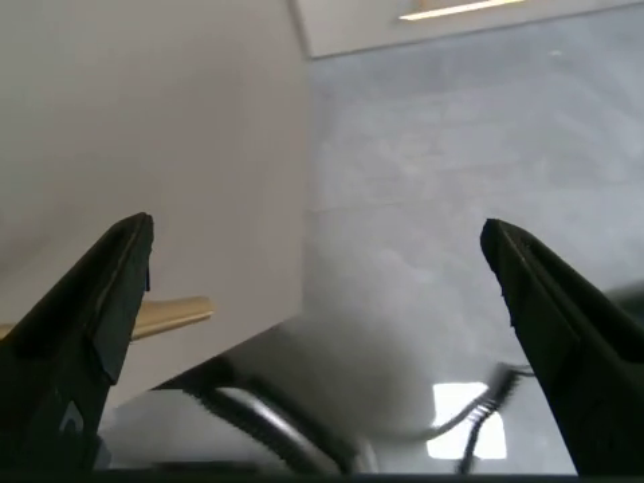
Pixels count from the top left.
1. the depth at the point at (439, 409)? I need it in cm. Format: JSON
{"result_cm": 75}
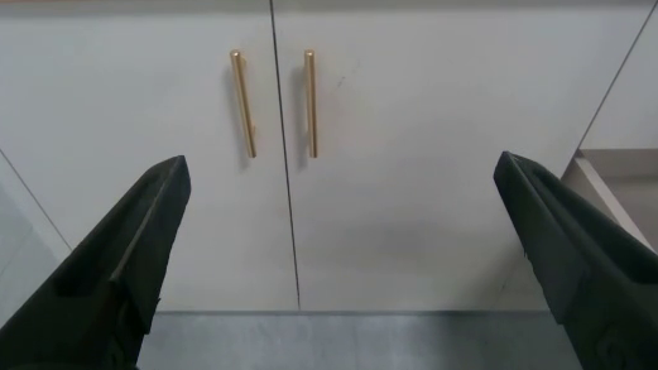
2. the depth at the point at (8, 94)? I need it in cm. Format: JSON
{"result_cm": 50}
